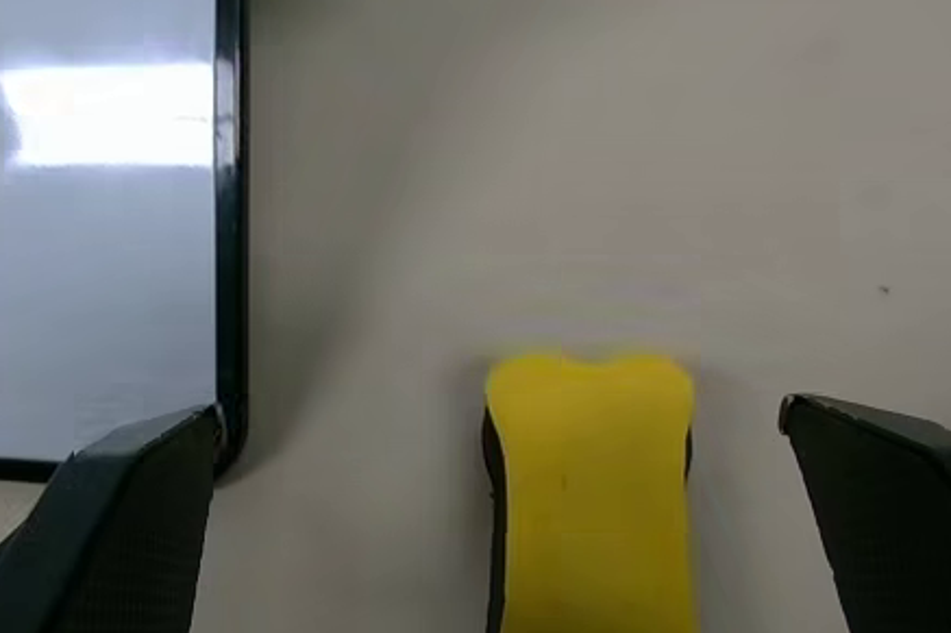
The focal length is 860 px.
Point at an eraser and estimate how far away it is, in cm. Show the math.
Location: (590, 571)
Edge pixels: (492, 577), (695, 577)
Span in the image = 695 − 492 = 203 px
Actual span ≈ 3.2 cm
Distance from the camera = focal length × actual span ÷ span in the image = 860 × 3.2 ÷ 203 = 13.6 cm
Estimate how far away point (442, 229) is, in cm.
16.5
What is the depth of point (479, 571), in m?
0.152
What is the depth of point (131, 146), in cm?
13.6
